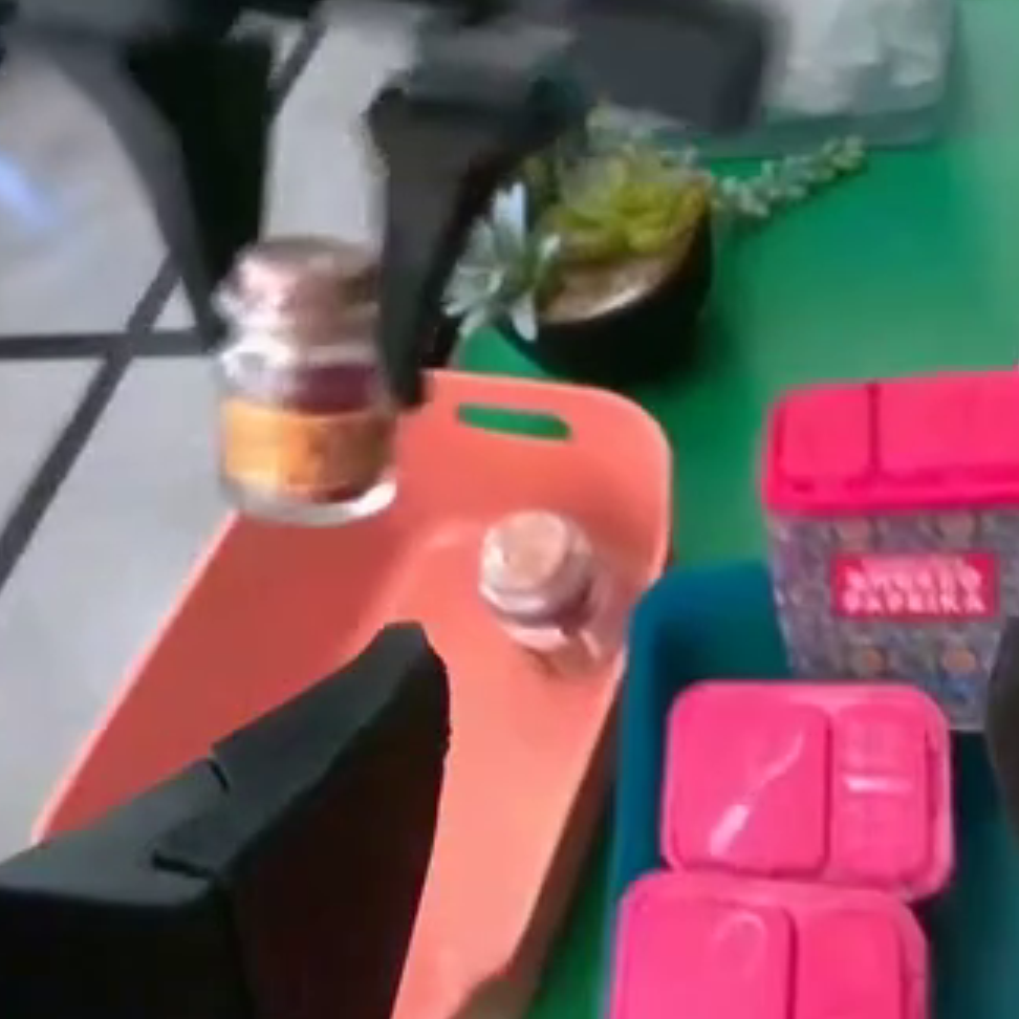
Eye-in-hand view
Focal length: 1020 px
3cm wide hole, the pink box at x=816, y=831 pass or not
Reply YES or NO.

NO

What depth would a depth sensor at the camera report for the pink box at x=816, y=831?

23cm

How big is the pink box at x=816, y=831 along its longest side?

7cm

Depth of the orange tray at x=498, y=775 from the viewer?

35cm

